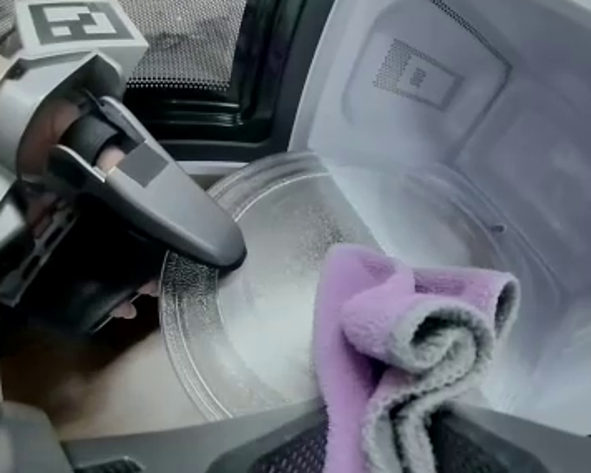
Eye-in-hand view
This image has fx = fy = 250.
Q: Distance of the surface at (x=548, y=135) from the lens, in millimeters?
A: 211 millimeters
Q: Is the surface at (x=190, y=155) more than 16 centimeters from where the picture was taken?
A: yes
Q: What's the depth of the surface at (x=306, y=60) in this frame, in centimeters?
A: 20.2 centimeters
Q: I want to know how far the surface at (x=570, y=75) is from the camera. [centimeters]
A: 14.0 centimeters
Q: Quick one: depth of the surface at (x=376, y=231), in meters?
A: 0.189 meters
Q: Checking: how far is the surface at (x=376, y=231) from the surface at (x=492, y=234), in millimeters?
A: 174 millimeters
